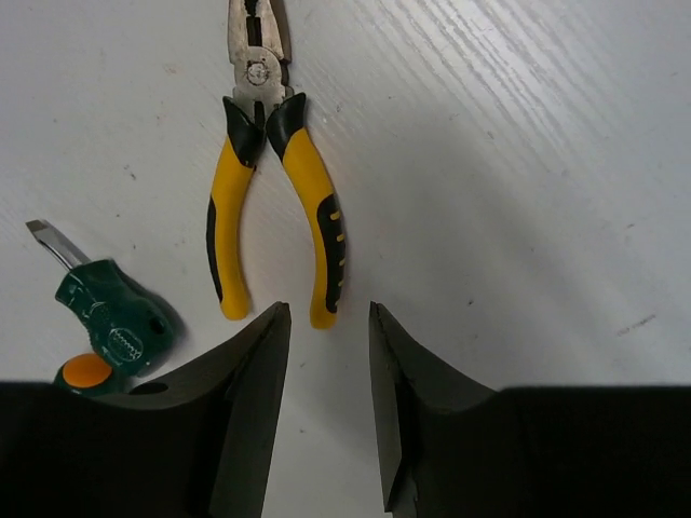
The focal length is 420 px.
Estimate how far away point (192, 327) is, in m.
0.217
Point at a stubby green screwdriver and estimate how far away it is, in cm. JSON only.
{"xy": [131, 329], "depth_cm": 19.2}
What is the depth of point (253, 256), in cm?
19.5
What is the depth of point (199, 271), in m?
0.205
